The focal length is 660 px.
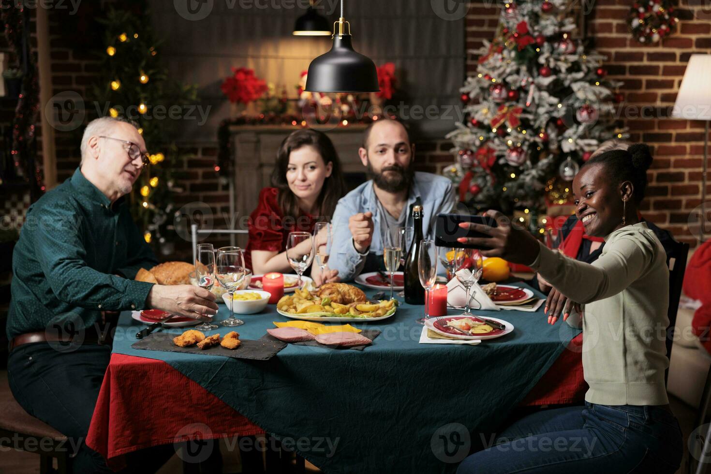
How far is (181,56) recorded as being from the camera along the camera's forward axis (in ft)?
17.9

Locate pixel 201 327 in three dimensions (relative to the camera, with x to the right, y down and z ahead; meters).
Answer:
(-0.43, 0.25, 1.86)

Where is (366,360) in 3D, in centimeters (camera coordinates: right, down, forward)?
(3, 31, 168)

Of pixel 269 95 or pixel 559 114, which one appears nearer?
pixel 559 114

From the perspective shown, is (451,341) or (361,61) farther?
(361,61)

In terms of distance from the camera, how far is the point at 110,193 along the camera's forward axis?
2338 millimetres

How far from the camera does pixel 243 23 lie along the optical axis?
18.1 ft

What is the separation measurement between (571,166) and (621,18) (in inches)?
59.0

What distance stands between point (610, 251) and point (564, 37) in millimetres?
3442

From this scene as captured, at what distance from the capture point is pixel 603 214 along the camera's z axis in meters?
1.58

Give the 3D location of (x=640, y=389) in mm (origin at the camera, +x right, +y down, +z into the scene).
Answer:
(671, 358, 1559)

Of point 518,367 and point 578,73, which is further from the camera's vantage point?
point 578,73

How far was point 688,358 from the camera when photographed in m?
2.94

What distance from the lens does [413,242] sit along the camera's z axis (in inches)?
86.6

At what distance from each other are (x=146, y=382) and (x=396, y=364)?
2.03ft

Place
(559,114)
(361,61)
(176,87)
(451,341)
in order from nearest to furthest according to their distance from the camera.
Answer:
(451,341) < (361,61) < (559,114) < (176,87)

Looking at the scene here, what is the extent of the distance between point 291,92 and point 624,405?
14.8 ft

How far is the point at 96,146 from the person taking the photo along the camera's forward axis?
2309 millimetres

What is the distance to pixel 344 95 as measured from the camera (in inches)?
216

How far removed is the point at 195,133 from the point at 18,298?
352cm

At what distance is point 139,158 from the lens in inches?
92.7

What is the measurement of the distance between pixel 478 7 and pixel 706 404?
4316 millimetres

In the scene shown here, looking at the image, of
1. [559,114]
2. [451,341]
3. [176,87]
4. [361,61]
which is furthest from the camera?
[176,87]
